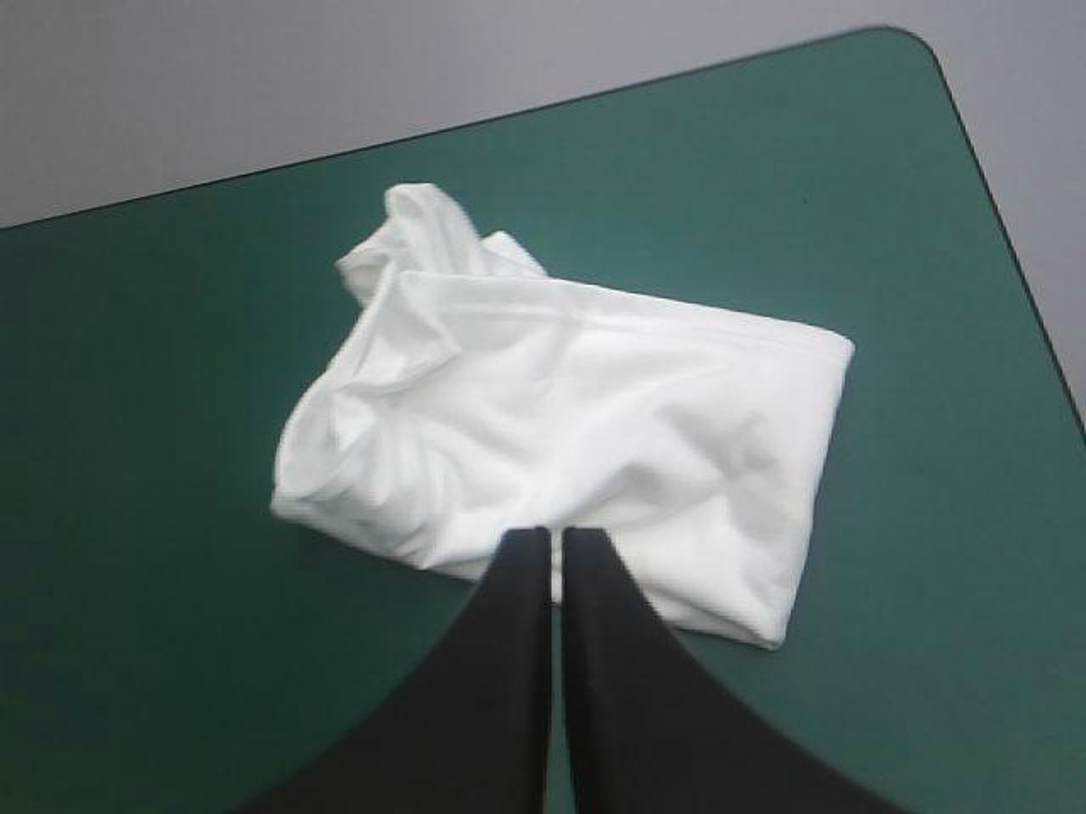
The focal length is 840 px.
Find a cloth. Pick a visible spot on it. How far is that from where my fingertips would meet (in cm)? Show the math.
Where the fingertips would meet: at (550, 588), depth ≈ 12.2 cm
Cloth: at (496, 397), depth ≈ 44.0 cm
Forward = object depth - fingertip depth = 44.0 - 12.2 = 31.8 cm
Right of the fingertips ≈ -2.5 cm
Down from the fingertips ≈ -1.6 cm
Straight-line distance = √(forward² + right² + down²) = √(31.8² + (-2.5)² + (-1.6)²) = 31.9 cm
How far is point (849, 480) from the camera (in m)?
0.404
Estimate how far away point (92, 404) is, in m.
0.496
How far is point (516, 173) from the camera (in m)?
0.497
